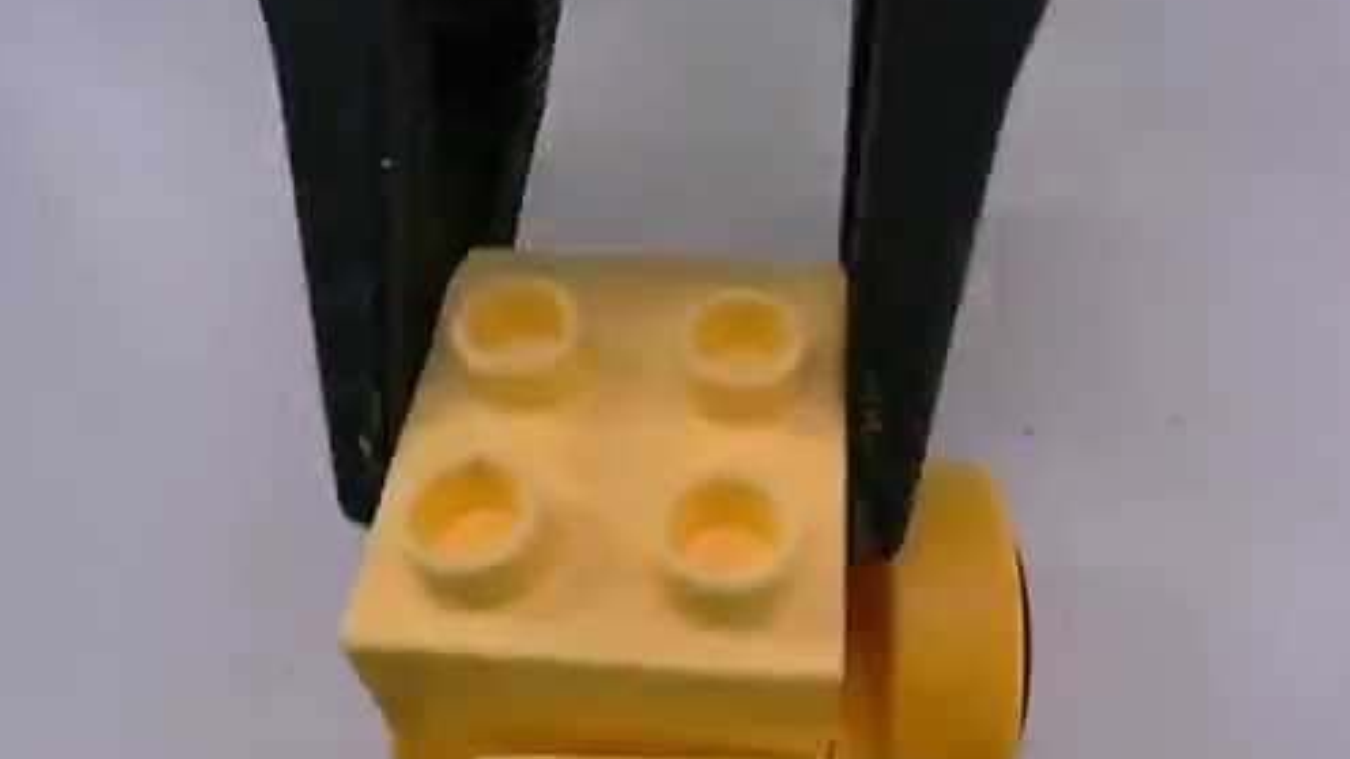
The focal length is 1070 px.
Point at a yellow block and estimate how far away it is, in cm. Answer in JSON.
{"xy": [605, 572], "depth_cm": 7.2}
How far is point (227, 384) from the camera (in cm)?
15.0
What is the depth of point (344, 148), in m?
0.075
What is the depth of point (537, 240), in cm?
17.0
